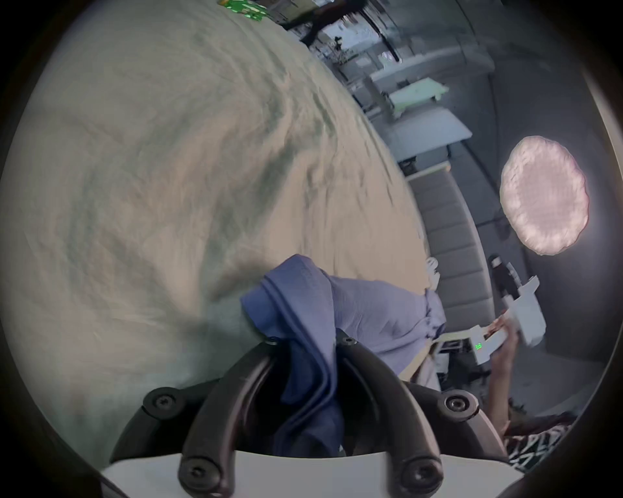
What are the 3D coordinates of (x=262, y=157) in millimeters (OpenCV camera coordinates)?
(-37, -72, 128)

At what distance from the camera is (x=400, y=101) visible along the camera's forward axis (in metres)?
2.708

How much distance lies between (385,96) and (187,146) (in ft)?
12.152

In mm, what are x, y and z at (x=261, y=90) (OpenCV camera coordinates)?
(-52, -167, 141)

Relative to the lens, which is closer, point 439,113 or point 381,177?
point 381,177

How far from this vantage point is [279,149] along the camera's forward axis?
14.6 centimetres

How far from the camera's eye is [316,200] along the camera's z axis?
0.173 m

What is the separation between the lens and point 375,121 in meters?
3.422

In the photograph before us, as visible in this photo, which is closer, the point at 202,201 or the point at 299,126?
the point at 202,201

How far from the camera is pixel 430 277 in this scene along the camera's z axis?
771 millimetres

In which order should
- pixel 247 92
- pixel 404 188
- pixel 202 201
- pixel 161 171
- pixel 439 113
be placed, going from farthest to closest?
pixel 439 113 > pixel 404 188 > pixel 247 92 > pixel 202 201 > pixel 161 171

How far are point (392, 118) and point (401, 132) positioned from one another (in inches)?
26.47

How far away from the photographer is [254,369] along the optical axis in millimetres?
63

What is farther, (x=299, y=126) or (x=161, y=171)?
(x=299, y=126)

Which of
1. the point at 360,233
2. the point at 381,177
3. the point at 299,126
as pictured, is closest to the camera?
the point at 299,126

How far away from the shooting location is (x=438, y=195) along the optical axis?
3.445 ft

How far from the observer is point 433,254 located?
0.991m

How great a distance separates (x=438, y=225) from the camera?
1006 mm

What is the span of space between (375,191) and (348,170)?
11.5 cm

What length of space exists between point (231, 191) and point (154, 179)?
0.161ft

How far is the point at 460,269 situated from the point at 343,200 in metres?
1.052

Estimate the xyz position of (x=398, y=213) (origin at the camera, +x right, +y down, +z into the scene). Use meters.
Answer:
(0.250, -0.105, 0.490)

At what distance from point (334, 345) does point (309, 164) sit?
16.4 centimetres
